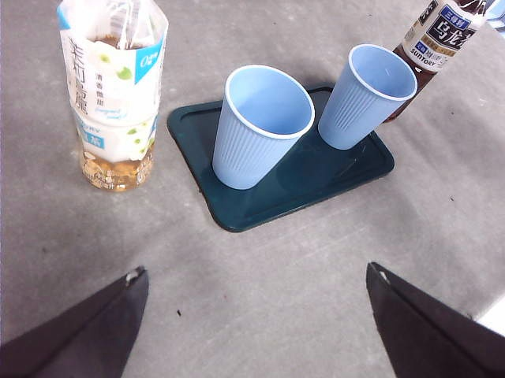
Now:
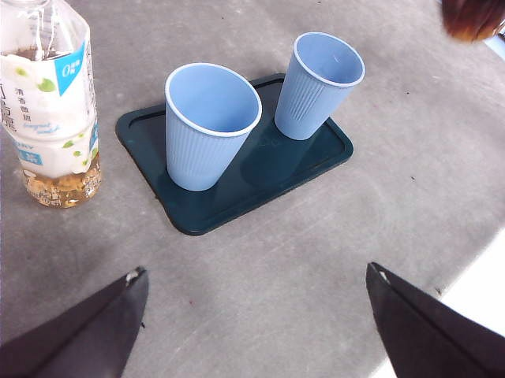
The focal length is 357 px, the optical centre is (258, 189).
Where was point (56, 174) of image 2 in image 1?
[114, 159]
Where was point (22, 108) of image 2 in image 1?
[98, 92]
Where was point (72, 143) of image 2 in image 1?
[136, 131]
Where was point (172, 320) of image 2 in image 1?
[206, 312]
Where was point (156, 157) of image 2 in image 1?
[203, 152]
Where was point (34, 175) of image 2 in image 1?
[93, 157]
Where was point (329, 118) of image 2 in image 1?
[373, 131]
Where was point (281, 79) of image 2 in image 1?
[327, 88]
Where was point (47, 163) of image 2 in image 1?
[109, 147]
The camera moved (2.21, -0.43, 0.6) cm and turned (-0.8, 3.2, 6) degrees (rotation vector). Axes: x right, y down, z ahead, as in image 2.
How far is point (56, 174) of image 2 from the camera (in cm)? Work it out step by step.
In image 1: (114, 159)
Lens distortion: small
Corrected for the turn = (114, 159) rotated by (0.8, -3.2, -6) degrees = (87, 170)
Shift in x = 87 - 56 = 31 px
Pixels from centre = 87 - 258 = -171 px
Depth = (focal length * move right - pixels from centre * move ahead) / shift = (357 * 2.21 - (-171) * 0.6) / 31 = (788.97 - (-102.6)) / 31 = 891.57 / 31 = 28.8 cm
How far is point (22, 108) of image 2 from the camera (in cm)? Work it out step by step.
In image 1: (98, 92)
Lens distortion: small
Corrected for the turn = (98, 92) rotated by (0.8, -3.2, -6) degrees = (63, 103)
Shift in x = 63 - 22 = 41 px
Pixels from centre = 63 - 258 = -195 px
Depth = (focal length * move right - pixels from centre * move ahead) / shift = (357 * 2.21 - (-195) * 0.6) / 41 = (788.97 - (-117)) / 41 = 905.97 / 41 = 22.1 cm
